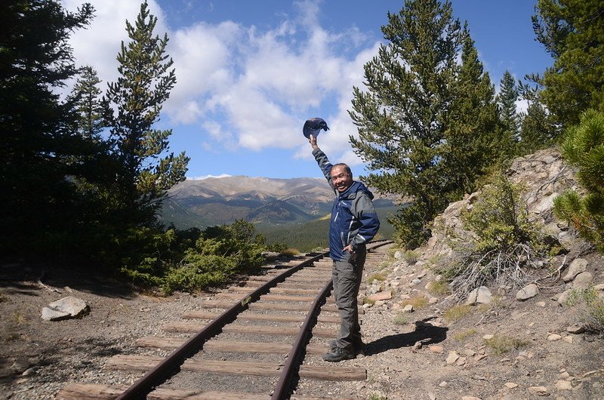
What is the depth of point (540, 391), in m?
3.331
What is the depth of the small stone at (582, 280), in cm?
471.5
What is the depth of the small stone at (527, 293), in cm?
525.4
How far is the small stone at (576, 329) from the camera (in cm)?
393.9
